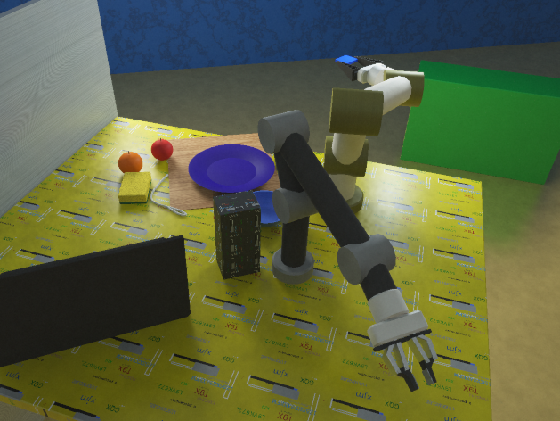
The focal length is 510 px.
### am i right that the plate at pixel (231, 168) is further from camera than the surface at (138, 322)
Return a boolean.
true

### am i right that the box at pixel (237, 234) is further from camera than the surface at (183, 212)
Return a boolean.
false

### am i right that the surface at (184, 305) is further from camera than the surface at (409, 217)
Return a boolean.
false

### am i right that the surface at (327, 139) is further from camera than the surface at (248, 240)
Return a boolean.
true

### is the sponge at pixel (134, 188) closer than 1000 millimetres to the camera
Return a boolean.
false

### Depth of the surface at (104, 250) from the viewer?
1136 millimetres

